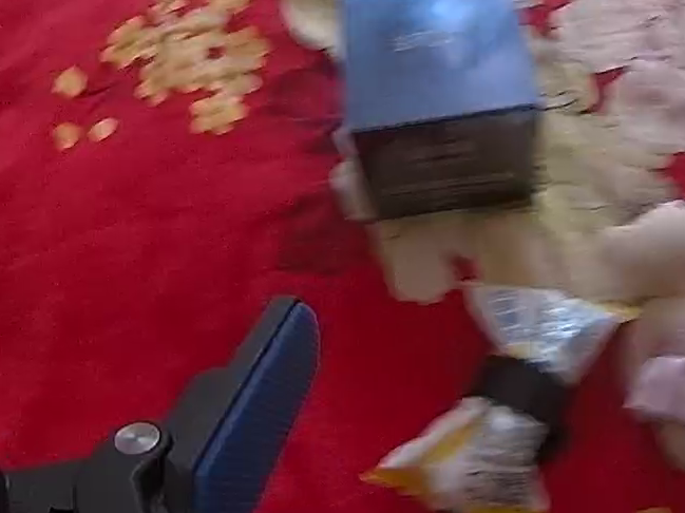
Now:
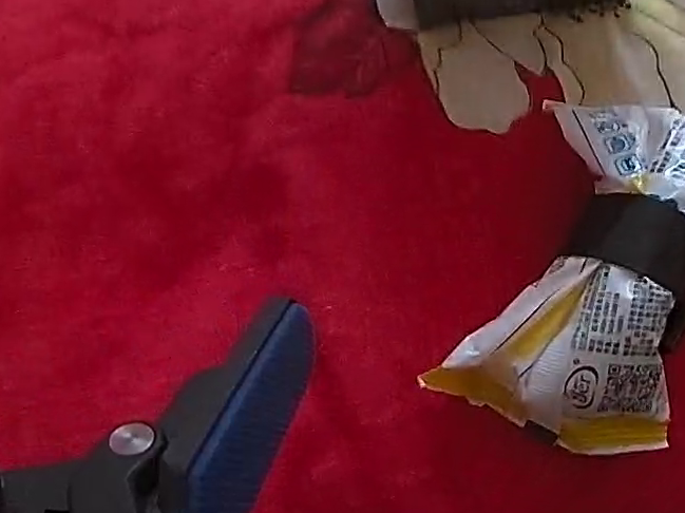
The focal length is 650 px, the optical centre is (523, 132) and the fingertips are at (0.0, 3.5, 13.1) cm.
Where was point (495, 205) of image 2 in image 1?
[423, 357]
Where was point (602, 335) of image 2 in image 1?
[489, 451]
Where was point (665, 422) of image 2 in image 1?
[543, 511]
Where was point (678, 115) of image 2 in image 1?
[557, 296]
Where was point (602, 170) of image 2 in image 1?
[493, 338]
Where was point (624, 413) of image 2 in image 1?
[508, 504]
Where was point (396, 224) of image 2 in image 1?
[352, 368]
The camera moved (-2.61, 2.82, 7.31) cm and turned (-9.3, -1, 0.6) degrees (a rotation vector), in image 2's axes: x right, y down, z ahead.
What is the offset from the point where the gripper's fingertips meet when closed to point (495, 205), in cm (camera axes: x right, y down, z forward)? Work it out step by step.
Same point in image 1: (423, 357)
Lens distortion: too large to triangulate
Depth ≈ 18.7 cm
Right of the camera = (x - centre x) * depth / focal length = (495 - 523) * 18.7 / 650 = -0.8 cm
Down from the camera = (y - centre y) * depth / focal length = (205 - 132) * 18.7 / 650 = 2.1 cm
Offset = (right, down, depth) - fingertips = (-0.8, 2.1, 18.7) - (0.0, 3.5, 13.1) = (-0.8, -1.4, 5.6) cm
Is that point where the fingertips would close? no
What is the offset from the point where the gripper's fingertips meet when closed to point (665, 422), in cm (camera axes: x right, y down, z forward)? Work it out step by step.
Same point in image 1: (543, 511)
Lens distortion: too large to triangulate
Depth ≈ 15.8 cm
Right of the camera ≈ 3.8 cm
Down from the camera ≈ 7.7 cm
Offset = (right, down, depth) - fingertips = (3.8, 7.7, 15.8) - (0.0, 3.5, 13.1) = (3.8, 4.2, 2.7) cm
Is that point where the fingertips would close? no
